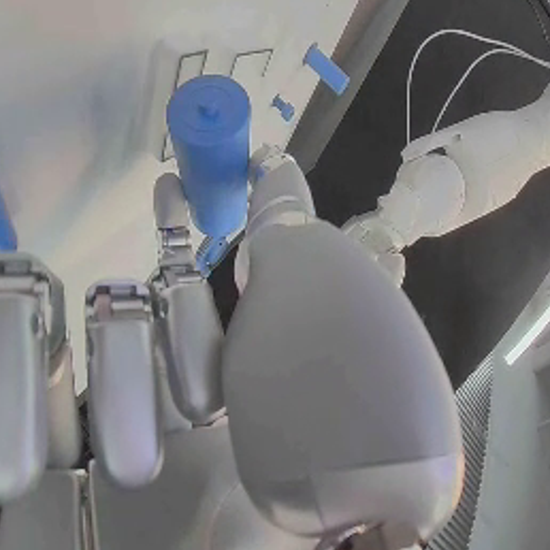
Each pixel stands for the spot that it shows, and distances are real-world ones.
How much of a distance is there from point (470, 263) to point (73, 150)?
43.62 inches

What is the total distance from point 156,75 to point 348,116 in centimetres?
70.9

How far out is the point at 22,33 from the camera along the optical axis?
5.2 cm

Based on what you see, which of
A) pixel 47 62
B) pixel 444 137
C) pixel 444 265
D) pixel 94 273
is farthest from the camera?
pixel 444 265

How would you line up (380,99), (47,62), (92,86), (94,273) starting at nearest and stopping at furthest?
1. (47,62)
2. (92,86)
3. (94,273)
4. (380,99)

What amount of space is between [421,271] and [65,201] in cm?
105.0

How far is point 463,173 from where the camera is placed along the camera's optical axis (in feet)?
1.09

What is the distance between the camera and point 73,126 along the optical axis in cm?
9.3

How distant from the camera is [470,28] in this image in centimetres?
49.3

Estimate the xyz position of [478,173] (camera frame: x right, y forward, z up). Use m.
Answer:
(0.271, 0.324, 0.101)

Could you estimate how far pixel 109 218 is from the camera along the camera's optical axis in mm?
156

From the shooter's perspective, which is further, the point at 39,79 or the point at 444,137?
the point at 444,137

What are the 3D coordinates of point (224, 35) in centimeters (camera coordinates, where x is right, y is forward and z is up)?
(-2.5, 13.7, 10.6)

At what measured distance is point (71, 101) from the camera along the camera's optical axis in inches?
3.34

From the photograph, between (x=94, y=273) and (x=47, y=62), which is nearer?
(x=47, y=62)

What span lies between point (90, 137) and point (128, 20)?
4.5 cm

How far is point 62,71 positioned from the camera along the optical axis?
74mm

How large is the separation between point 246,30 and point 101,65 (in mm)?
96

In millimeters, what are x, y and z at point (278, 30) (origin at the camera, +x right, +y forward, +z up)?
(6, 179, 139)

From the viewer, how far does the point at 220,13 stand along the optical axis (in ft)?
0.40

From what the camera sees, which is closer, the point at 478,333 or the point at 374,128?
the point at 374,128

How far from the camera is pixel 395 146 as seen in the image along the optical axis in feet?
2.31
